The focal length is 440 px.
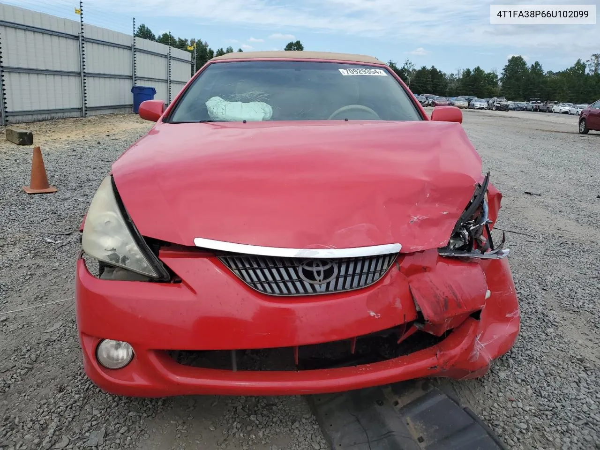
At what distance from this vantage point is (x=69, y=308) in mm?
2590

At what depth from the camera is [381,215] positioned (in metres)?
1.56

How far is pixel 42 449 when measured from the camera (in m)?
1.58

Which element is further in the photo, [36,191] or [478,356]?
[36,191]

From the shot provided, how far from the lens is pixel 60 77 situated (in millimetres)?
12852

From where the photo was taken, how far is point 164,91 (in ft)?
68.5

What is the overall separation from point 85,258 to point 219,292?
65 centimetres

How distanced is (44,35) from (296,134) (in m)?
13.3

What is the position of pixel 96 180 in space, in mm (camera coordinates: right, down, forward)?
(-2802, -609, 6039)

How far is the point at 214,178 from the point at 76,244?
8.28 feet

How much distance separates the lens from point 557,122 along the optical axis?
27.7m

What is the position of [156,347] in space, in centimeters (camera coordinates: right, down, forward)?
(-46, 40, 142)

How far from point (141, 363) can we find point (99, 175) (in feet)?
18.5

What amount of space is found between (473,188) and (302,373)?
992mm

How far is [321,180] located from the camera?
1649 mm

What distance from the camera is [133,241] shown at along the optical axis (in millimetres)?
1527

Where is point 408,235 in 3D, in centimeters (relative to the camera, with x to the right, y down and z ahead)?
(38, 4, 155)

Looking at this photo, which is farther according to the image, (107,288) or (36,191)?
(36,191)

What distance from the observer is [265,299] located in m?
1.42

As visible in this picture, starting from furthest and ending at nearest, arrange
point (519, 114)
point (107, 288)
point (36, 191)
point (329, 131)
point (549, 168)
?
point (519, 114), point (549, 168), point (36, 191), point (329, 131), point (107, 288)

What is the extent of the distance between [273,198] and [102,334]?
73 cm

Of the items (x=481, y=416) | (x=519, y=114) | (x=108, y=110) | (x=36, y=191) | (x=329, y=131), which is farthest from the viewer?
(x=519, y=114)

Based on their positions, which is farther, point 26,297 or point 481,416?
point 26,297
